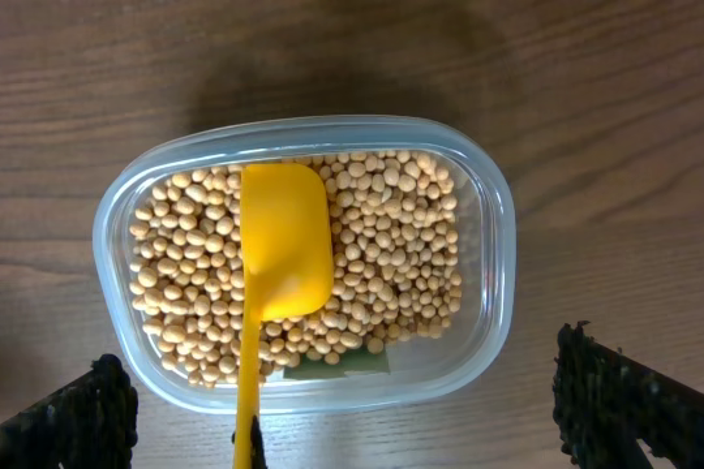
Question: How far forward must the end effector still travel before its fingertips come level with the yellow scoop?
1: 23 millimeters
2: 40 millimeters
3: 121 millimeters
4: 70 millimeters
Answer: 4

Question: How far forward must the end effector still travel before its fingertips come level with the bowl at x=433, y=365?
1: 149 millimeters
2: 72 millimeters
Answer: 2

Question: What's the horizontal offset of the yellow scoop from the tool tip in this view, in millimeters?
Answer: 16 millimeters to the left

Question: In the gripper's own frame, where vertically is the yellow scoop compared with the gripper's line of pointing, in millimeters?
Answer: 8 millimeters up

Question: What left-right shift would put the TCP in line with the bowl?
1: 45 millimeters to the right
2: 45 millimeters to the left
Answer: 1

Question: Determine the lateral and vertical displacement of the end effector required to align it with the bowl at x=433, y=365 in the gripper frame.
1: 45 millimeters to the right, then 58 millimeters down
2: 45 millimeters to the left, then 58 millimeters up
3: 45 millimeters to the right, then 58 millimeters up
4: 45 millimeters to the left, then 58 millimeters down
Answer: 1

